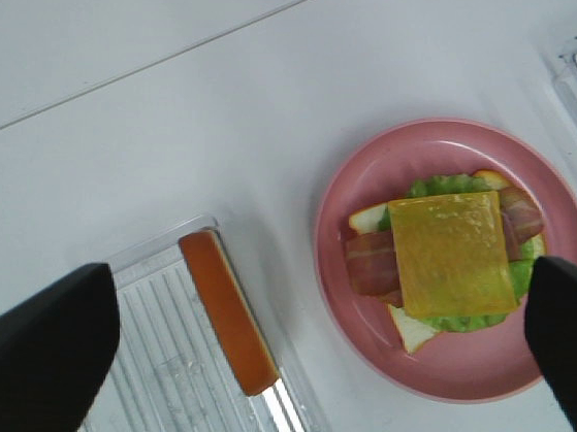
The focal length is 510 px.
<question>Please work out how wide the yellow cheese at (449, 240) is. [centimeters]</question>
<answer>7.8 cm</answer>
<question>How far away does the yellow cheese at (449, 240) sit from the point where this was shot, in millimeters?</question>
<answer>376 mm</answer>
